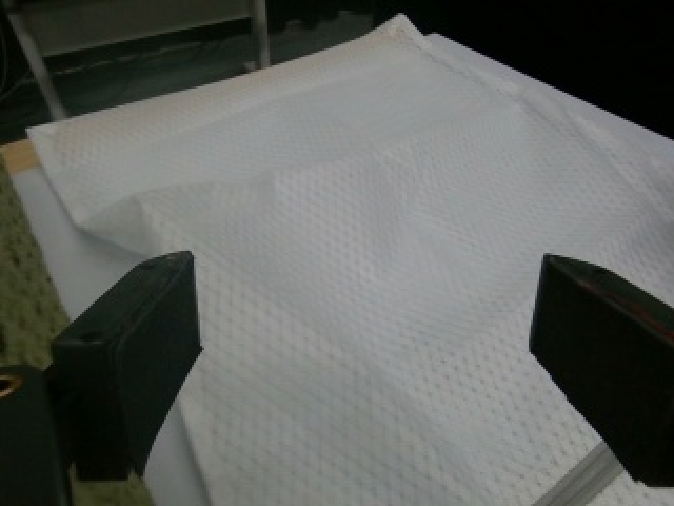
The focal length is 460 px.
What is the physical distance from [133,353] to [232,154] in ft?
0.967

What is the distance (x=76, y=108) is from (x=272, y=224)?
1.630m

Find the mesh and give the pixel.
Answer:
(380, 211)

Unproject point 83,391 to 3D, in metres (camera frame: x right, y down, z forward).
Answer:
(-0.037, 0.020, 0.064)

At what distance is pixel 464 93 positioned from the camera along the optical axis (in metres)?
0.425

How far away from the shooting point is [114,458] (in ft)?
0.220

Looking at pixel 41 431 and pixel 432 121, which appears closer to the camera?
pixel 41 431

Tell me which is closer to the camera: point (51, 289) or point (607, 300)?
point (607, 300)

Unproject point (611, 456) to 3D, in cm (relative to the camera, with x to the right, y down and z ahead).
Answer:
(12.5, 9.3, 21.1)

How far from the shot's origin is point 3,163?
31.2 cm

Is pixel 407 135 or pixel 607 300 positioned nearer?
pixel 607 300

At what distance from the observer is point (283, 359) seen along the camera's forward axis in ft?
0.716

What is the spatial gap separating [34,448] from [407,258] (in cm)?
25.3

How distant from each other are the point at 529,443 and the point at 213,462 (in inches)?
5.69

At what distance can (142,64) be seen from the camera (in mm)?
1802

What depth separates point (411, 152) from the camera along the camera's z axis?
344 millimetres

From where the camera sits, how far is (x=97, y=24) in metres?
1.406

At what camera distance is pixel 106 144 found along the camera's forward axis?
0.344 metres
